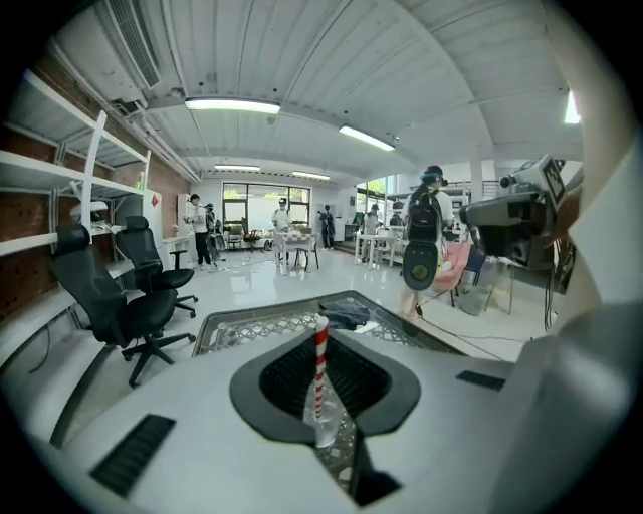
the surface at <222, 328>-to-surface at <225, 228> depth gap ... 15 ft.
